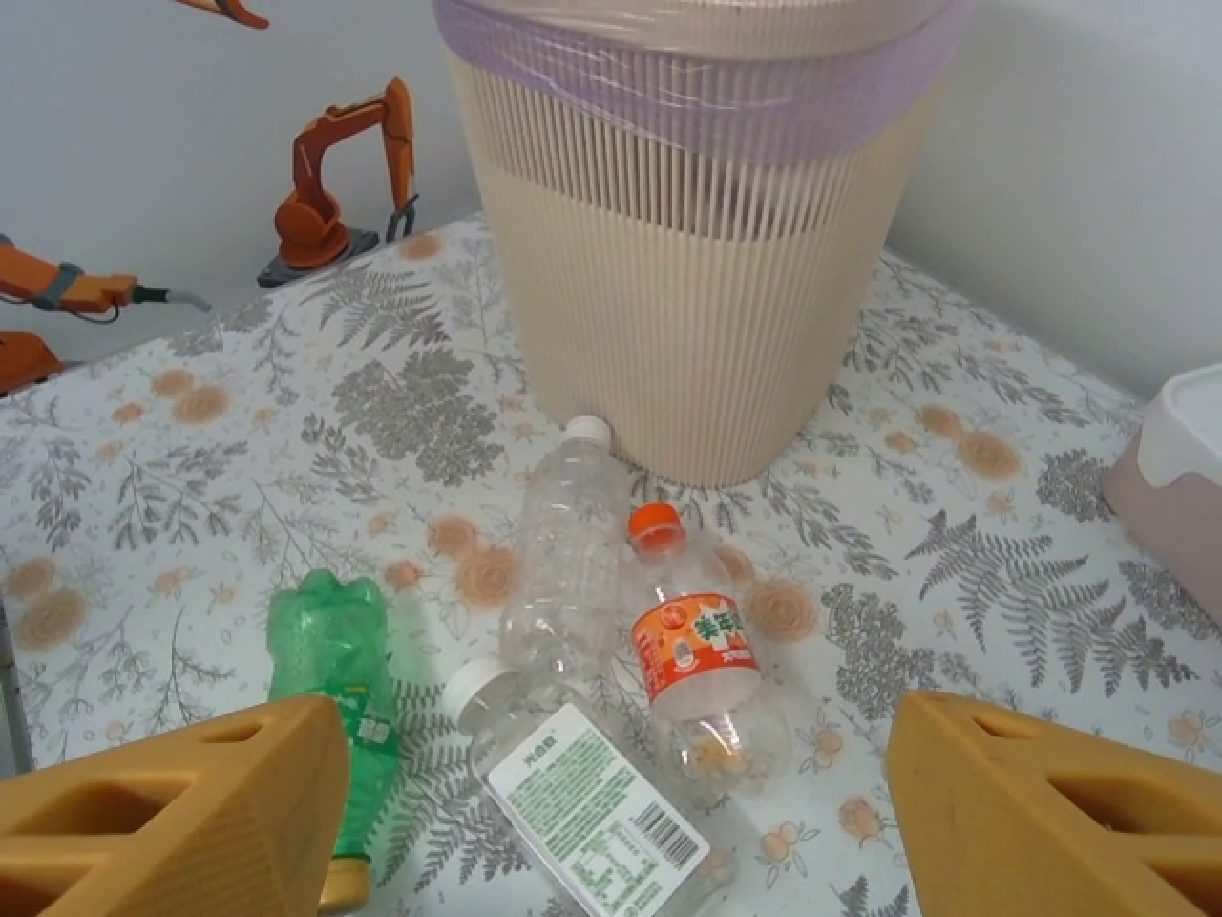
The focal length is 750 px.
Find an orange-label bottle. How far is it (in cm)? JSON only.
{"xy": [694, 635], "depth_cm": 36.7}
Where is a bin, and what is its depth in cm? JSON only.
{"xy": [694, 163], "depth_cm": 31.9}
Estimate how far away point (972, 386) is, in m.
0.553
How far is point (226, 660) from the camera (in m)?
0.430
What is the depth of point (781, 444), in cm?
49.6
